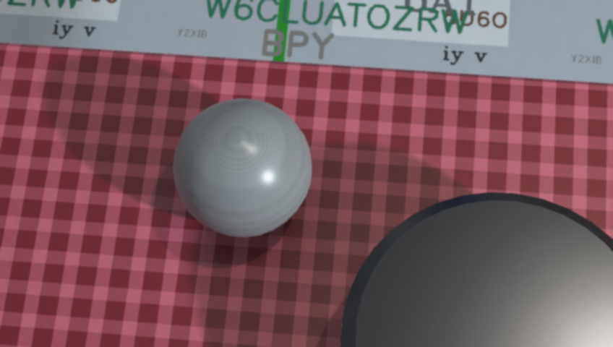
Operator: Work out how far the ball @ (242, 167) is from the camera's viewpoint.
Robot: 390 mm.
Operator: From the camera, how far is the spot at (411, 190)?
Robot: 427 mm.
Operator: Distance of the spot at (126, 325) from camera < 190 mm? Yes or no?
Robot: No.
